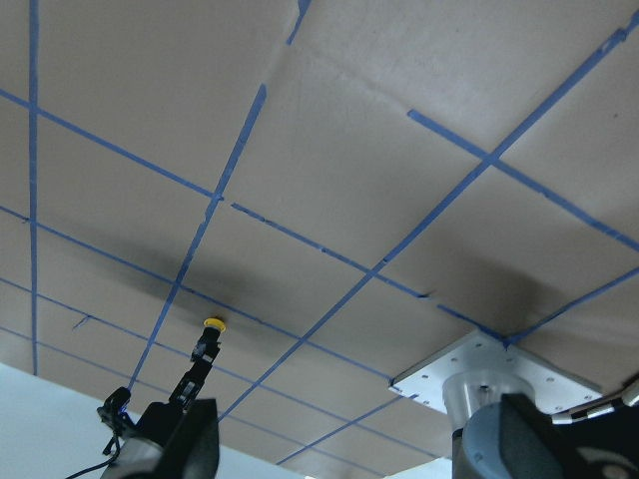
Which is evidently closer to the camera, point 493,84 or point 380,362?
point 493,84

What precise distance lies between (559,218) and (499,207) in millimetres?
67

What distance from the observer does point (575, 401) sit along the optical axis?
2.549 feet

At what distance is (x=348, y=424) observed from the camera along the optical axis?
1060 mm

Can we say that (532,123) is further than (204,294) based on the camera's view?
No

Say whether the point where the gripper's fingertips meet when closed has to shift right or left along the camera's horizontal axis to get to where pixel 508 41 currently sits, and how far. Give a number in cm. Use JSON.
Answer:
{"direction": "right", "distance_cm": 14.9}

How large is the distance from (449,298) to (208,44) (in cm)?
45.5

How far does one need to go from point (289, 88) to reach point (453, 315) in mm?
416

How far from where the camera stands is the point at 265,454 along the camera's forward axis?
1.328 m

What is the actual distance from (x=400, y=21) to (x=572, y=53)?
0.149 metres

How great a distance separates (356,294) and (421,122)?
0.311 m

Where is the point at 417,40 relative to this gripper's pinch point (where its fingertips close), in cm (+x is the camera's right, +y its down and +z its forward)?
(7.4, -23.5, 25.4)

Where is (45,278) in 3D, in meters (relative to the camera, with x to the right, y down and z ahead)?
(-0.507, 0.072, 0.851)

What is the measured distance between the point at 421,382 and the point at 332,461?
0.569 metres

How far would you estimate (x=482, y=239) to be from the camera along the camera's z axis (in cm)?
57.0

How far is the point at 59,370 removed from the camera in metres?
1.176

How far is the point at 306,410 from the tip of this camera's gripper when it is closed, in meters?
0.950

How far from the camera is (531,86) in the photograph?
16.66 inches

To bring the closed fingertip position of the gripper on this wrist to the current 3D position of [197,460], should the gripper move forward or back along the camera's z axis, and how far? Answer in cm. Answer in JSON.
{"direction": "back", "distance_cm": 3.9}

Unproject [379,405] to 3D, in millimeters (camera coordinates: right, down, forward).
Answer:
(120, 343, 960)

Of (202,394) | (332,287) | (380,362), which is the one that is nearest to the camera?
(332,287)

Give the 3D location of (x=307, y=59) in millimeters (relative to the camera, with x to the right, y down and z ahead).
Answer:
(-14, -174, 447)

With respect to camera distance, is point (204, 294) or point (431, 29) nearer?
point (431, 29)

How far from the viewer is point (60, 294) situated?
885mm

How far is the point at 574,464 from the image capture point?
0.360 ft

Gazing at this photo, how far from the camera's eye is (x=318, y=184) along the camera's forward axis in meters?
0.557

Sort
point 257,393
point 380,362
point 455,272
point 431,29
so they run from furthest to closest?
point 257,393
point 380,362
point 455,272
point 431,29
